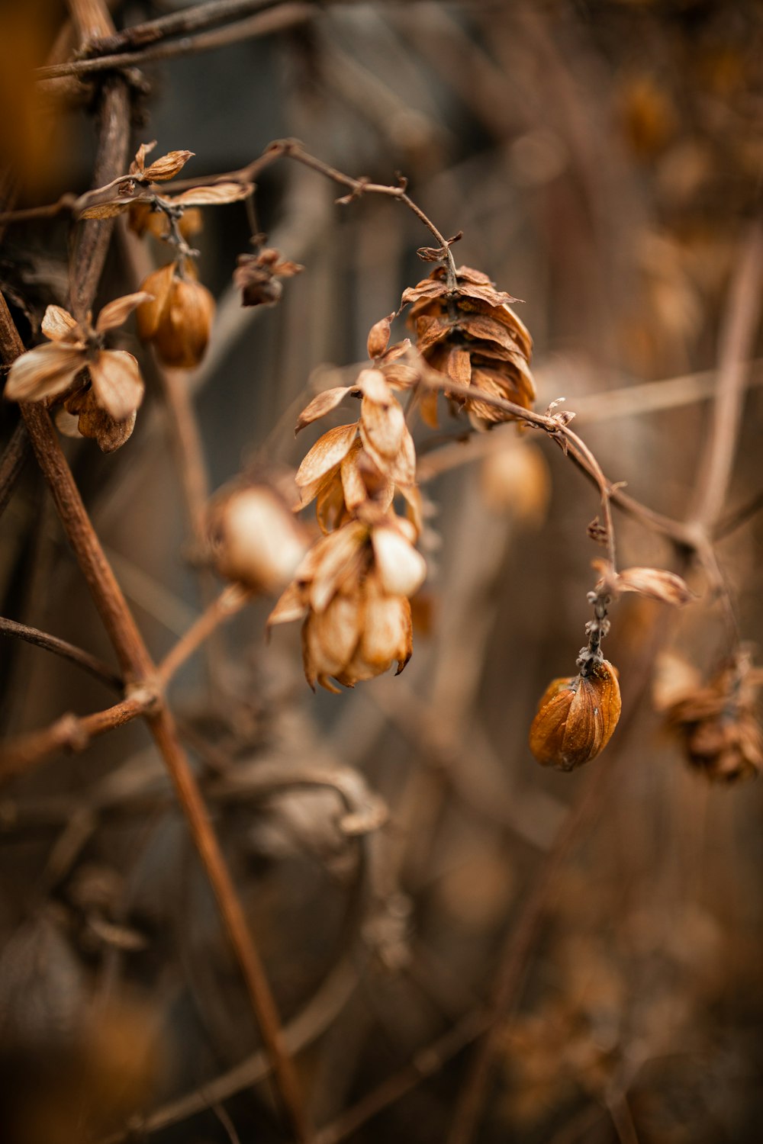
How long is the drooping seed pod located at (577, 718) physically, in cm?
1.9 cm
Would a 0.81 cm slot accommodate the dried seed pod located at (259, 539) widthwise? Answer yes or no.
no
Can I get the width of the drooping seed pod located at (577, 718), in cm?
1.3 cm
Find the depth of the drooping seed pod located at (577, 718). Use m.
0.139 m
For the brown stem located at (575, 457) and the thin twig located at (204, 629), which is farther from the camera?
the thin twig
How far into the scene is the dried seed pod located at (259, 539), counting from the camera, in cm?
18.6 cm
